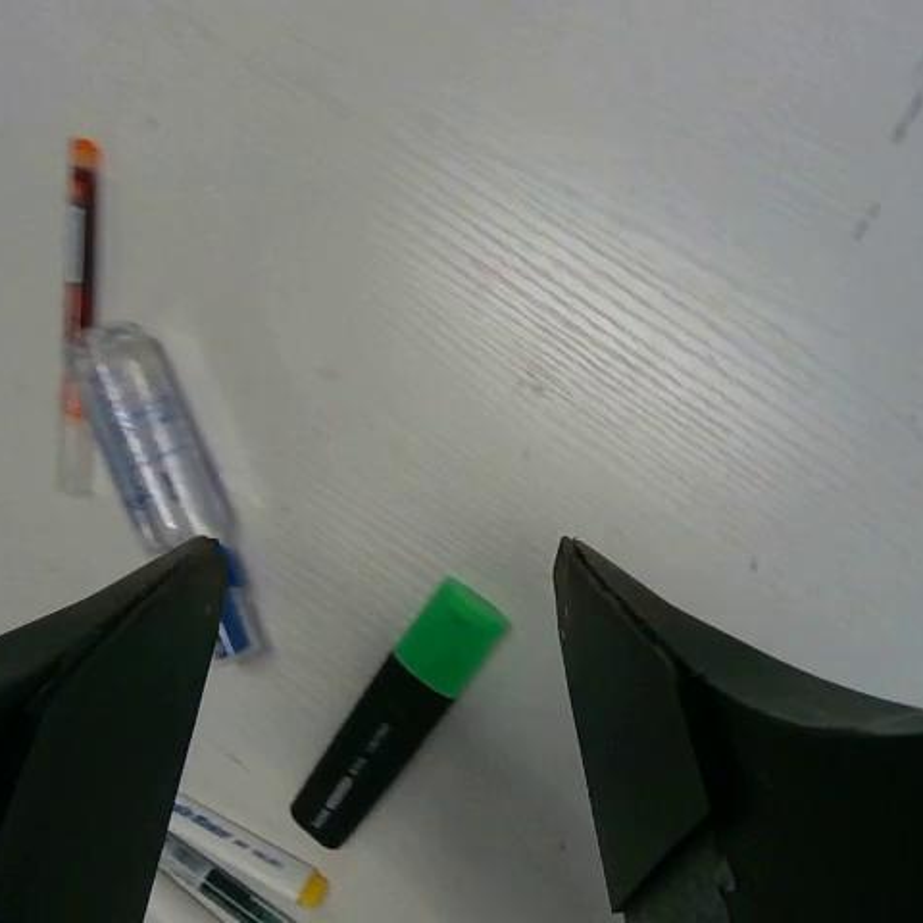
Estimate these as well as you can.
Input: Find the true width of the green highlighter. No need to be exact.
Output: approx. 0.03 m
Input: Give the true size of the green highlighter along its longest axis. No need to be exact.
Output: approx. 0.10 m
